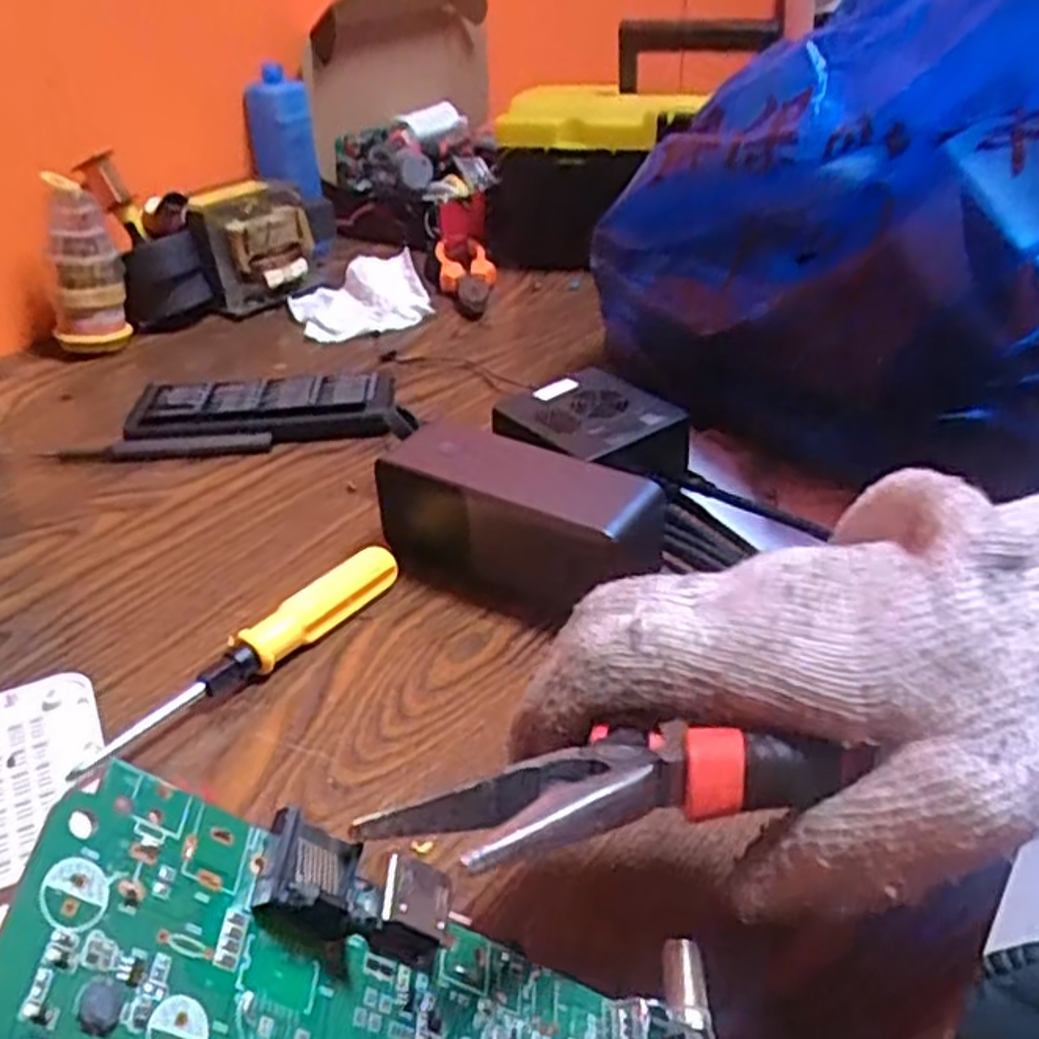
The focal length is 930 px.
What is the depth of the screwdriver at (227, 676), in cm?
39.1
